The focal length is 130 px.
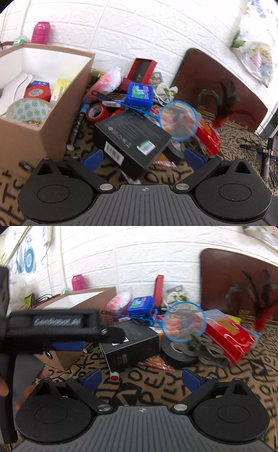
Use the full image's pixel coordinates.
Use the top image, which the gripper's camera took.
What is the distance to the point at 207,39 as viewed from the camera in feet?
1.265

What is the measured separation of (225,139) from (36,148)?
566 mm

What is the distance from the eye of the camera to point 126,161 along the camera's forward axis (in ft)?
0.562

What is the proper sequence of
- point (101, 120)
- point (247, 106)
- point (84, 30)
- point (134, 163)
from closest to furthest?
1. point (134, 163)
2. point (101, 120)
3. point (84, 30)
4. point (247, 106)

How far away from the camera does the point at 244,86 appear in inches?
19.94

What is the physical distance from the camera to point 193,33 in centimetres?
37.1

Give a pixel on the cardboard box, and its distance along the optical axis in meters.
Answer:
(57, 125), 0.119 meters

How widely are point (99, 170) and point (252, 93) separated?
0.801 metres

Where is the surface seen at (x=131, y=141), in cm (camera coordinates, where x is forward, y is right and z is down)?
(18.4, -1.9, 3.4)

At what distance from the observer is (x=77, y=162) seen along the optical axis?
84 millimetres

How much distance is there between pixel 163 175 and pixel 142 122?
10.7 centimetres

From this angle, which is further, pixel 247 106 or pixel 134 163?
pixel 247 106

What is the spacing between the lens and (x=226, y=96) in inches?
15.12

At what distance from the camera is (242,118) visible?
642mm

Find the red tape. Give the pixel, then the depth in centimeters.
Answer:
[37,93], 20.2 centimeters

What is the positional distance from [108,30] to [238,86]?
2.046ft

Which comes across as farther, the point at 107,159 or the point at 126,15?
the point at 126,15

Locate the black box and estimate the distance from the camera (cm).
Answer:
(132,137), 19.3 cm

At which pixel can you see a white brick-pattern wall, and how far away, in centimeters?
(156,26), 34.8 centimeters

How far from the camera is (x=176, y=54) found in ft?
1.365

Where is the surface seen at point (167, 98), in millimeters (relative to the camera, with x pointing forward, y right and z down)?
(337, 60, -52)
